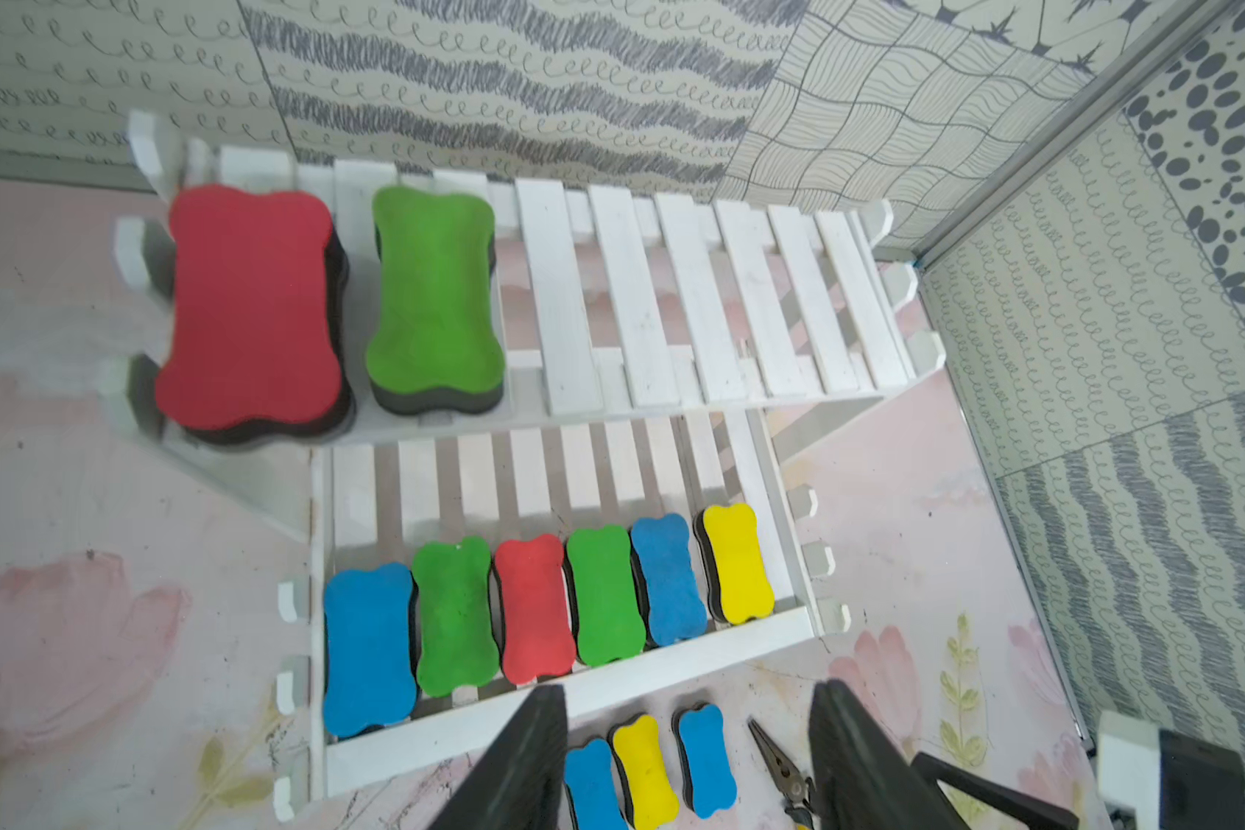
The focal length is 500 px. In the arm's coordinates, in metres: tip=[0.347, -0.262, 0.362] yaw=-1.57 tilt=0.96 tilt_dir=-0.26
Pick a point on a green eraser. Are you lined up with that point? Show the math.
Green eraser: at (435, 297)
Going straight down, the gripper lands at: (538, 692)
Offset right in the image ≈ -0.068 m
Offset up in the image ≈ 0.106 m
Image right, in the arm's axes = (cos(yaw), sin(yaw)) = (cos(-1.57), sin(-1.57)) = (0.001, -1.000)
Image up, in the arm's axes = (-sin(yaw), cos(yaw)) = (1.000, 0.001)
Move = offset right · image right + offset up · image up = -0.068 · (0.001, -1.000) + 0.106 · (1.000, 0.001) = (0.106, 0.068) m
Target = tip + move = (0.347, -0.262) + (0.106, 0.068) = (0.453, -0.194) m
Length of the move = √(0.106² + 0.068²) = 0.126 m
Lined up (within 0.02 m)? 0.126 ≥ 0.02, so no
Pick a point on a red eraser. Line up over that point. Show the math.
Red eraser: at (250, 306)
Going straight down, the gripper lands at: (538, 692)
Offset right in the image ≈ -0.111 m
Offset up in the image ≈ 0.091 m
Image right, in the arm's axes = (cos(yaw), sin(yaw)) = (cos(-1.57), sin(-1.57)) = (0.001, -1.000)
Image up, in the arm's axes = (-sin(yaw), cos(yaw)) = (1.000, 0.001)
Move = offset right · image right + offset up · image up = -0.111 · (0.001, -1.000) + 0.091 · (1.000, 0.001) = (0.091, 0.111) m
Target = tip + move = (0.347, -0.262) + (0.091, 0.111) = (0.438, -0.151) m
Length of the move = √(0.091² + 0.111²) = 0.144 m
Lined up already (within 0.02 m)? 0.144 ≥ 0.02, so no
